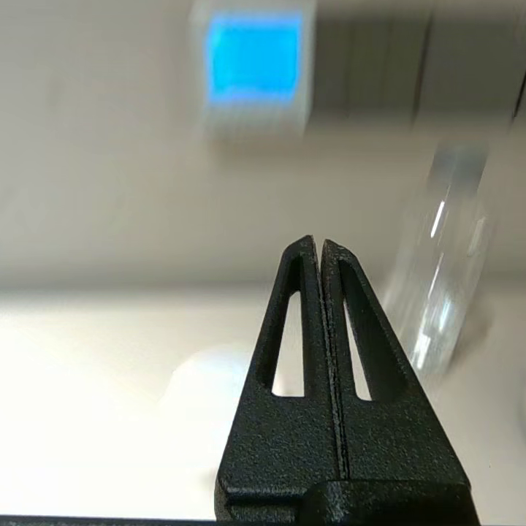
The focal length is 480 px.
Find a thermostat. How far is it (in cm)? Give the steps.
Location: (251, 35)
Opposite edges: (196, 67), (311, 67)
Size in the image = 311 - 196 = 115 px
Physical size: about 8.6 cm
Depth = focal length * physical size / size in the image = 480 * 8.6 / 115 = 35.9 cm
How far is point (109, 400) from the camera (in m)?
0.380
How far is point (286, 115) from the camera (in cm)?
37.7
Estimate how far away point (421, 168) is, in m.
0.426
